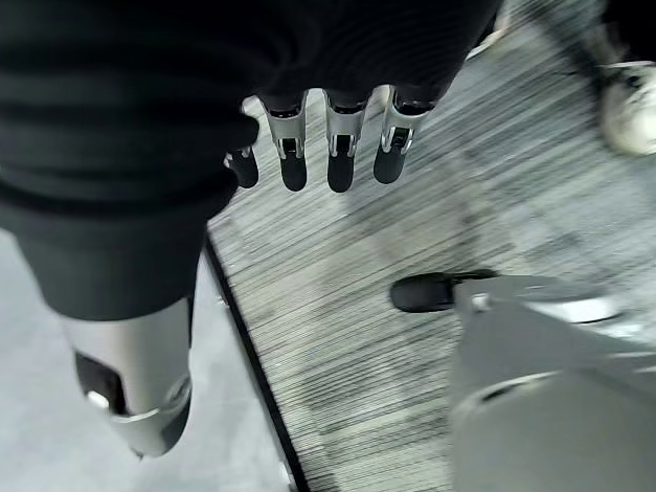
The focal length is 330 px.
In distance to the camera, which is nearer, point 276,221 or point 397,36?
point 397,36

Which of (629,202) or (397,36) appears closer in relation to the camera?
(397,36)

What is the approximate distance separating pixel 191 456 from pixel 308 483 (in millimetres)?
322

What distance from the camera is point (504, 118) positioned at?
1.945 feet

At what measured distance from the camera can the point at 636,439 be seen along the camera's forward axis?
135mm

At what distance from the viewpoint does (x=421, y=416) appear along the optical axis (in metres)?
0.615

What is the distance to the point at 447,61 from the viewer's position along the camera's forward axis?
8.3 centimetres

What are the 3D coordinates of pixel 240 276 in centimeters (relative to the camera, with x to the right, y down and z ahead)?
(-18.9, 6.7, 69.4)

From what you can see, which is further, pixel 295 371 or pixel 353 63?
pixel 295 371

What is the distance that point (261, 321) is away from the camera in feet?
2.243

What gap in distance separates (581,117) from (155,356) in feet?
2.351

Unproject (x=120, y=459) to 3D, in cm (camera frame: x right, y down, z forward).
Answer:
(-23.3, 23.9, 34.7)

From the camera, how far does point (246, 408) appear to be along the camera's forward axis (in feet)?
1.866

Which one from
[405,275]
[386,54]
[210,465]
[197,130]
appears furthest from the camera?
[405,275]

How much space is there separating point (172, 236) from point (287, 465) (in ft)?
2.279

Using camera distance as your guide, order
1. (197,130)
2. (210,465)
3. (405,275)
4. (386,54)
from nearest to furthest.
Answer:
1. (197,130)
2. (386,54)
3. (210,465)
4. (405,275)

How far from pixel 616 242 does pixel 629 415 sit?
0.537 metres

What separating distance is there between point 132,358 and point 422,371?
24.96 inches

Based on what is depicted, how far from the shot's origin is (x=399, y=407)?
0.624 metres

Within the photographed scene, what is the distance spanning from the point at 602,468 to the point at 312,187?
588mm

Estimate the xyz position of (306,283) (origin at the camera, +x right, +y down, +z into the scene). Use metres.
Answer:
(-0.045, 0.076, 0.664)

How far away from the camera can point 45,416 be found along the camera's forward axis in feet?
0.989

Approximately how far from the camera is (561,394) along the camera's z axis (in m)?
0.163
